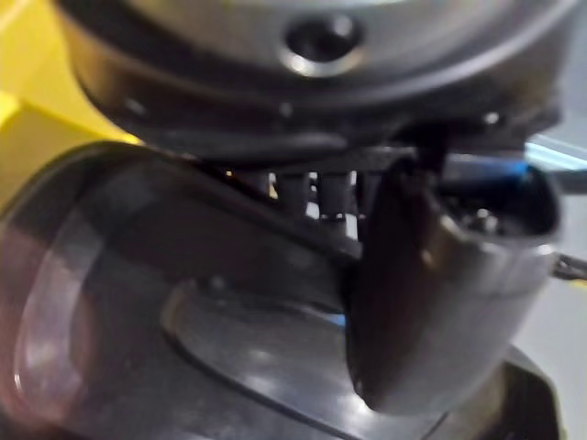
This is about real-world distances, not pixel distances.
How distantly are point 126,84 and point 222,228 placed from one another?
0.153 ft

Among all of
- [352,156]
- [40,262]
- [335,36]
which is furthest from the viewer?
[40,262]

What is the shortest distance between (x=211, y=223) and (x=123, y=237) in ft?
0.097

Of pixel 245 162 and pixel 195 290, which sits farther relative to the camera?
pixel 195 290

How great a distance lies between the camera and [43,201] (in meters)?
0.072

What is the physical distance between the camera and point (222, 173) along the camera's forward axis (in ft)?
0.257

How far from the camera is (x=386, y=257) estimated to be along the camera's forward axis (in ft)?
0.195

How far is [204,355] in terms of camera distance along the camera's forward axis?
0.339ft

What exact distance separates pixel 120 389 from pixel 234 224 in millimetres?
77

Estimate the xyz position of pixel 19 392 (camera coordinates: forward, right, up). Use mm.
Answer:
(77, -83, -46)

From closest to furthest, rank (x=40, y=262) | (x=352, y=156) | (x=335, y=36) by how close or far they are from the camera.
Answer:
(x=335, y=36), (x=352, y=156), (x=40, y=262)

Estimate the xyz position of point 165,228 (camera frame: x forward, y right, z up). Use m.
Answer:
(0.085, -0.043, 0.002)

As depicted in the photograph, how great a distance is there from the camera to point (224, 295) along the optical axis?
0.099 metres

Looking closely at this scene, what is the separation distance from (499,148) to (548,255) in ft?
0.067

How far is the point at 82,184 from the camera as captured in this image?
0.073 metres

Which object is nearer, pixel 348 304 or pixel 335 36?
pixel 335 36

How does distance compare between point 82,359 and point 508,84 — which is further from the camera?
point 82,359

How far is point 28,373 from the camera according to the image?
82 mm

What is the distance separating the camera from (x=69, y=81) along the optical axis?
12.0cm

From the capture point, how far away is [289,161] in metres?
0.066

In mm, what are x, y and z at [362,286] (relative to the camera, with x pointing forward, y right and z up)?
(68, 14, -13)

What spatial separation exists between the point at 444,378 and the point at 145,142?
0.282ft
